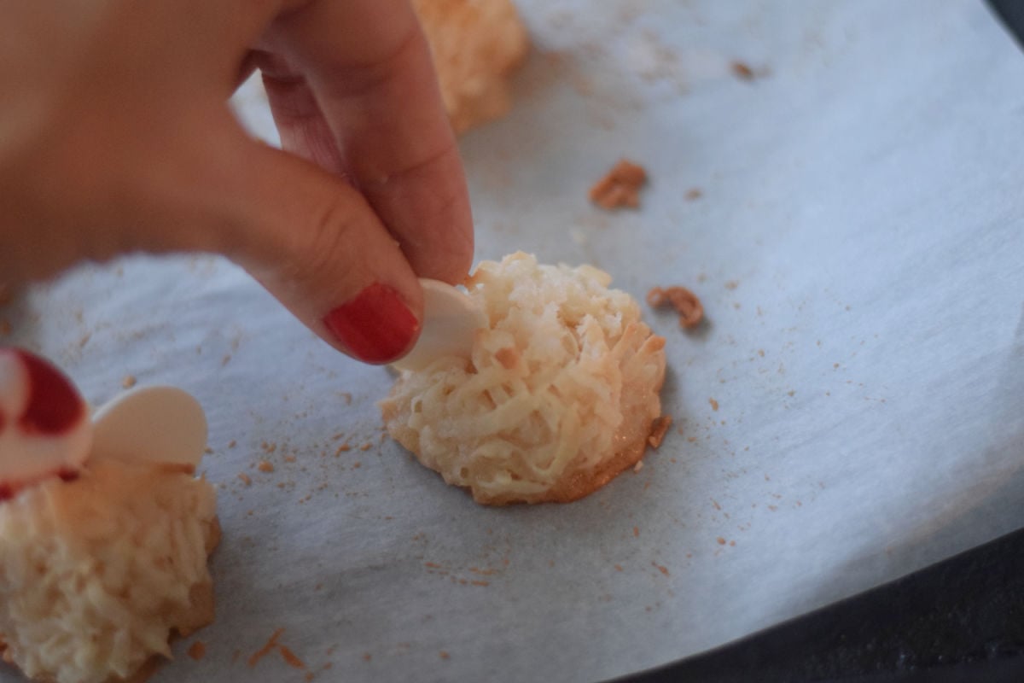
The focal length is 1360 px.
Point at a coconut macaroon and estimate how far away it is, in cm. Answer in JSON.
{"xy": [537, 388], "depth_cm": 22.2}
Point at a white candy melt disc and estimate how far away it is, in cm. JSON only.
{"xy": [150, 427], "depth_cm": 21.5}
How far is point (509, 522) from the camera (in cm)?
22.4
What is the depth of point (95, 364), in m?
0.256
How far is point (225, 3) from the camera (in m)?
0.177
